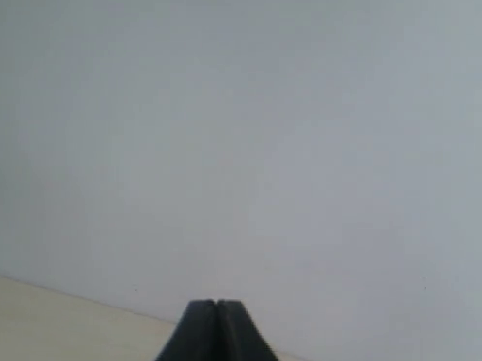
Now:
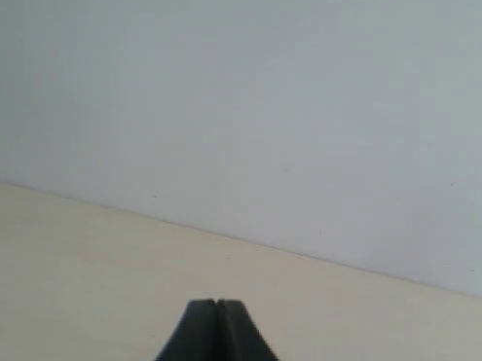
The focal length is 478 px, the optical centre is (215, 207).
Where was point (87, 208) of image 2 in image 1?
[69, 299]
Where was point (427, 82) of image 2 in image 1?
[399, 189]
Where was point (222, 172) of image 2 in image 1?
[206, 266]
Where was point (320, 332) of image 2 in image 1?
out of view
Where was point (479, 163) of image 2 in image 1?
[452, 266]
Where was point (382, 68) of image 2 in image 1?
[357, 175]
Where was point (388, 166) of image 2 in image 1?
[366, 266]
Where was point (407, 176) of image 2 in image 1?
[384, 276]
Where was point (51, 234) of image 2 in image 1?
[31, 325]
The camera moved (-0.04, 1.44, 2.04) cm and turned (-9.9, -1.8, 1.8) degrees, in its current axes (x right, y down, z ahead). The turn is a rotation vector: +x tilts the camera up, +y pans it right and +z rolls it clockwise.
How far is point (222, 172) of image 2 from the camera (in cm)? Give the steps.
Match in image 1: (206, 266)
Lens distortion: small
With the camera's turn undone = (206, 266) rotated by (9.9, 1.8, -1.8) degrees = (222, 183)
Shift in y = 183 - 172 = 11 px
Pixels from centre = 183 - 207 = -24 px
Depth = (focal length · move down - pixels from centre · move ahead) / shift = (478 · 1.44 - (-24) · 2.04) / 11 = (688.32 - (-48.96)) / 11 = 737.28 / 11 = 67.0 cm
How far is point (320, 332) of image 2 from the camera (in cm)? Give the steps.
Match in image 1: out of view, so can't triangulate
Depth ≈ 55.5 cm
